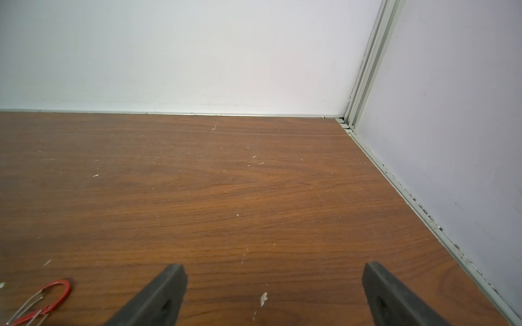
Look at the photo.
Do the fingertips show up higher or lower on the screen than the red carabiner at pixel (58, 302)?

The fingertips are higher in the shot.

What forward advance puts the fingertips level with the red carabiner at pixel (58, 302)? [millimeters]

27 mm ahead.

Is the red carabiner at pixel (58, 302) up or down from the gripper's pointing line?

You'd move down.

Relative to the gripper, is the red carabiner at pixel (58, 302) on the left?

Yep.

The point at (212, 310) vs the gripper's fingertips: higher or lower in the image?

In the image, the point at (212, 310) appears lower than the gripper's fingertips.

